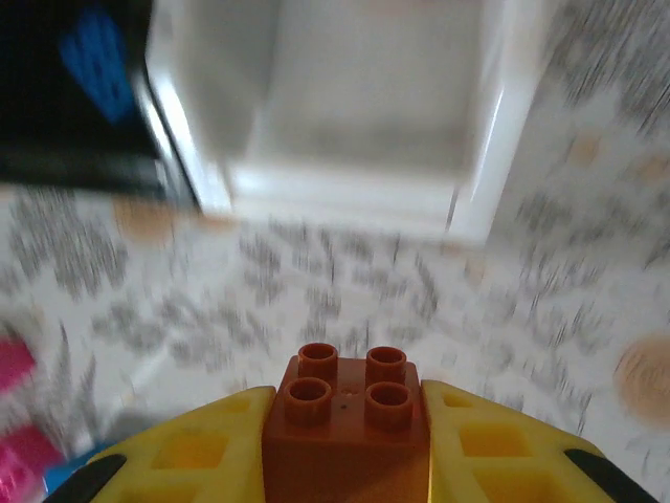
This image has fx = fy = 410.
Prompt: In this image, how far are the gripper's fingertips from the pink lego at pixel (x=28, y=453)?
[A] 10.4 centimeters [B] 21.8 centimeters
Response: B

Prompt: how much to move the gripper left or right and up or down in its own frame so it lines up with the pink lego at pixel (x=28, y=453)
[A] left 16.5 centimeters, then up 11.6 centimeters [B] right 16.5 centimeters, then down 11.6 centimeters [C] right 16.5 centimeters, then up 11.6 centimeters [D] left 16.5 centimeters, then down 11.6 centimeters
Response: D

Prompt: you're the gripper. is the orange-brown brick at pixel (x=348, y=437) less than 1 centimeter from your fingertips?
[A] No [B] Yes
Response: A

